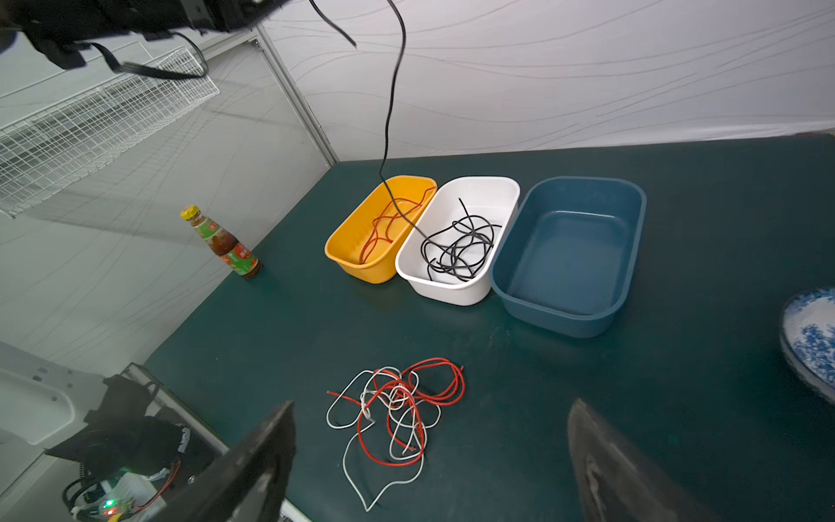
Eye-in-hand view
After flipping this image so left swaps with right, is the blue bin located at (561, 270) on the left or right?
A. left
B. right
A.
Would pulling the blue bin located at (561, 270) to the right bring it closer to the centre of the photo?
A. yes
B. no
B.
